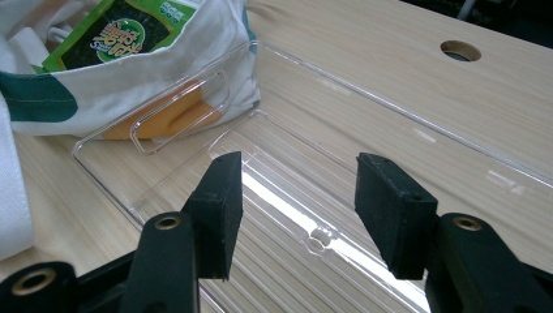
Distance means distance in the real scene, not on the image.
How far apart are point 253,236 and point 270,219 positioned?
0.018 m

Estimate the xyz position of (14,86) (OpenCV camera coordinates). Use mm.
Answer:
(-172, -46, 186)

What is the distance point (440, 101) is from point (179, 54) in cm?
26.7

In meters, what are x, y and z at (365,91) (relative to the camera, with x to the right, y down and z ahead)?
(0.099, -0.071, 0.311)

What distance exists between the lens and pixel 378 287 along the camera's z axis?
7.37 inches

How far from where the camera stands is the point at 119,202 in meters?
0.224

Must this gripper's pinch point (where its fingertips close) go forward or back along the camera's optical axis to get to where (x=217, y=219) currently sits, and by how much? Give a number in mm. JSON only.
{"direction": "back", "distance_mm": 40}

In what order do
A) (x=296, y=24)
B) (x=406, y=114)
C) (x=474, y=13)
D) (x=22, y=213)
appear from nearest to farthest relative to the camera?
1. (x=22, y=213)
2. (x=406, y=114)
3. (x=296, y=24)
4. (x=474, y=13)

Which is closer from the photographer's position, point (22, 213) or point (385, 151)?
point (22, 213)

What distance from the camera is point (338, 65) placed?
341 millimetres

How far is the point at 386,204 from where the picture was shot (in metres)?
0.081

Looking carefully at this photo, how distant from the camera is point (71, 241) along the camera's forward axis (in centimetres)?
20.4

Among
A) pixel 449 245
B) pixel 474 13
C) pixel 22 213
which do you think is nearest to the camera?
pixel 449 245

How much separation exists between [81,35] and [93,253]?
21.0 cm

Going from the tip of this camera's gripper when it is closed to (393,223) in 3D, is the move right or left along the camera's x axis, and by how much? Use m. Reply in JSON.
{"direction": "right", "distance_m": 0.023}

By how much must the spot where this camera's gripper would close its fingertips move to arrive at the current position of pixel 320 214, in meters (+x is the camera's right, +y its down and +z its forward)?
(0.025, 0.039, 0.108)

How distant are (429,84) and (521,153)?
11.3 centimetres

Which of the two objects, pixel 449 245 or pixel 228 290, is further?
pixel 228 290

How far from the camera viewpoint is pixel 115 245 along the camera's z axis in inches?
7.97

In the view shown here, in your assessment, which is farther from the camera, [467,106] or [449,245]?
[467,106]

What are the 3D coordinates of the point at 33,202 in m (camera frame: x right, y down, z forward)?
(-0.193, 0.037, 0.223)

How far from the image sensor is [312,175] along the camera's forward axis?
0.242m

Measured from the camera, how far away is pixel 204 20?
20.1 centimetres

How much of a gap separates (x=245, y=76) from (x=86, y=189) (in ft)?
0.550

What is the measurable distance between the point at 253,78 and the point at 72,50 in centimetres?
17.5

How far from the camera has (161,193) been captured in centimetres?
23.0

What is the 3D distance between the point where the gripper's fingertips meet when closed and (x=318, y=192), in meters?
0.125
